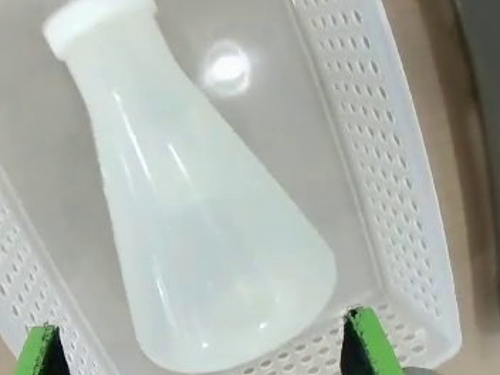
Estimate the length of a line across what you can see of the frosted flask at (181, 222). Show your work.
Actual span ≈ 17.1 cm
Endpoints: (44, 26), (270, 348)
Apparent span = √((270 - 44)² + (348 - 26)²) = 393 px
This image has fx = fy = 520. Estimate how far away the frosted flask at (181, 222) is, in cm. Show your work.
Depth = focal length · actual span / apparent span = 520 · 17.1 / 393 = 22.6 cm
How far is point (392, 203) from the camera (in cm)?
26.0
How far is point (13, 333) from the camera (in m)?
0.216
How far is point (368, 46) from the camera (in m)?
0.213
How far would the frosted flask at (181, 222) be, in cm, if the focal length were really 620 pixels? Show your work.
Depth = focal length · actual span / apparent span = 620 · 17.1 / 393 = 27.0 cm
